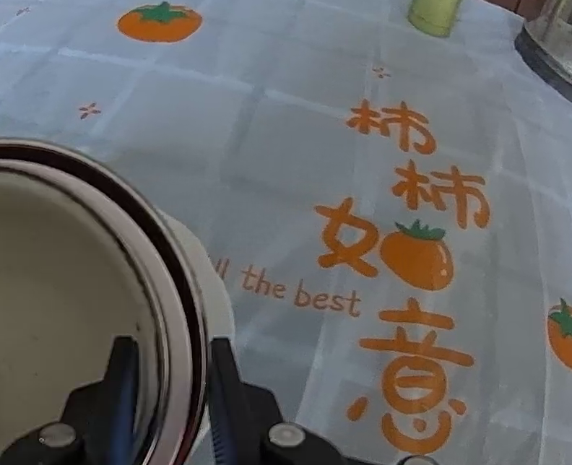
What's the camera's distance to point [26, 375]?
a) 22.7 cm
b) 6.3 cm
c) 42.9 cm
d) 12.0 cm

d)

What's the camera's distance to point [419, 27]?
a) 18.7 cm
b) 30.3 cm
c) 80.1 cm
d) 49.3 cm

d)

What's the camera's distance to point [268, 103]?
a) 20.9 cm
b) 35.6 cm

b)

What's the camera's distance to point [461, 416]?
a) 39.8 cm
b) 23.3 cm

b)

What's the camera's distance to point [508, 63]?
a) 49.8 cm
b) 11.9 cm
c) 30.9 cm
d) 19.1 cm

a)

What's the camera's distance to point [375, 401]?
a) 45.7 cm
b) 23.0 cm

b)

